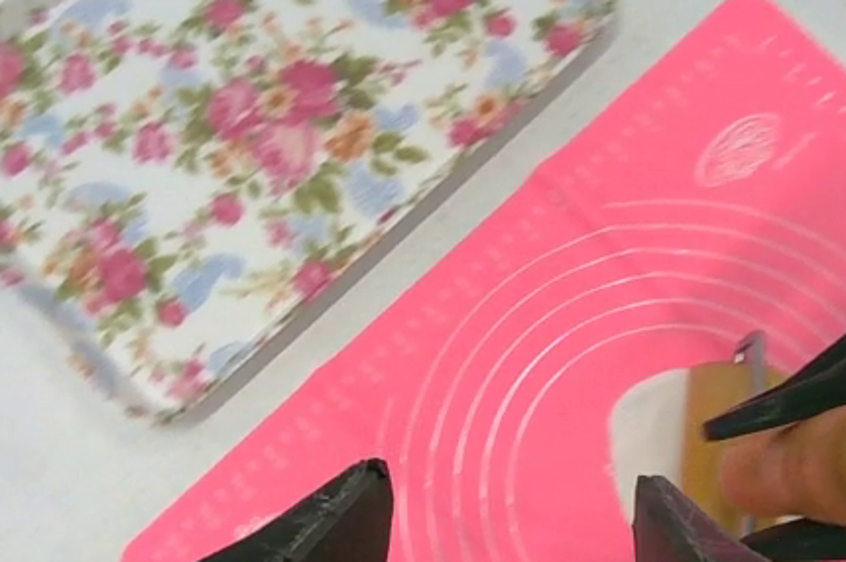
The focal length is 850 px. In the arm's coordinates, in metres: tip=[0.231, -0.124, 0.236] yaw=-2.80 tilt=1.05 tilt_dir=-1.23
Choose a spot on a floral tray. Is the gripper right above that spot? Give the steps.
Floral tray: pixel (219, 93)
Where the gripper would land: (530, 515)
Error right in the image ~ -0.148 m
Error up in the image ~ 0.197 m
Image right, in the arm's axes = (cos(yaw), sin(yaw)) = (cos(-2.80), sin(-2.80)) = (-0.942, -0.335)
Image up, in the arm's axes = (-sin(yaw), cos(yaw)) = (0.335, -0.942)
Move = error right * image right + error up * image up = -0.148 * (-0.942, -0.335) + 0.197 * (0.335, -0.942) = (0.205, -0.136) m
Target = tip + move = (0.231, -0.124) + (0.205, -0.136) = (0.436, -0.260) m
Distance to move = sqrt(0.205**2 + (-0.136)**2) = 0.246 m
Lined up (within 0.02 m)? 0.246 >= 0.02, so no
